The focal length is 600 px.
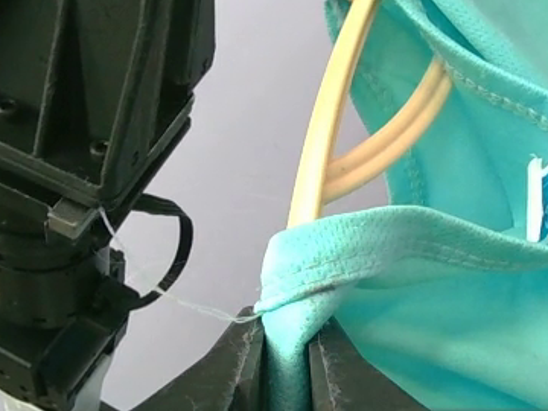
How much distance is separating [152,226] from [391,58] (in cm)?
65.3

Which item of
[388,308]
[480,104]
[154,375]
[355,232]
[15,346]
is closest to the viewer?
[355,232]

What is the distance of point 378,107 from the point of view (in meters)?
0.19

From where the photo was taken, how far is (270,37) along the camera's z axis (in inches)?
33.00

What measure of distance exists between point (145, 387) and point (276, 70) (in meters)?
0.47

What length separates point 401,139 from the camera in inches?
6.48

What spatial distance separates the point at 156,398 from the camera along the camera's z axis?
0.09 meters

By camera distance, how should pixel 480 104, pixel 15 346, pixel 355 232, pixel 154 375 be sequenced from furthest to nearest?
pixel 154 375 > pixel 15 346 > pixel 480 104 > pixel 355 232

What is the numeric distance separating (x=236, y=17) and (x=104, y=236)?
2.086 ft

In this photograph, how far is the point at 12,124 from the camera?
0.18 meters

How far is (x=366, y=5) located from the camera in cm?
16.9

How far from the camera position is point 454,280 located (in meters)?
0.17

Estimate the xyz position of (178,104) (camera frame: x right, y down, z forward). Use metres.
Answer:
(-0.032, -0.034, 0.204)

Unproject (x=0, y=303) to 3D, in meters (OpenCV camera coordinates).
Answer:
(-0.124, 0.045, 0.271)

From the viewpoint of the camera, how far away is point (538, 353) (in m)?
0.17

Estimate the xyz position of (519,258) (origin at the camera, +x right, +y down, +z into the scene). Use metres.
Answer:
(0.067, 0.014, 0.160)

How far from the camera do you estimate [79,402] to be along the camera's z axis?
34.1 cm

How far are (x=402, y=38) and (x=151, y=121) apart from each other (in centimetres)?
8.0

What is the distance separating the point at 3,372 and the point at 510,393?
0.789 ft

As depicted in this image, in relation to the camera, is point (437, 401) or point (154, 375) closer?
point (437, 401)

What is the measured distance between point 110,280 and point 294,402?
0.23 m

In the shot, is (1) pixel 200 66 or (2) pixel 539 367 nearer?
(2) pixel 539 367

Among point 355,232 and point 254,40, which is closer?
point 355,232
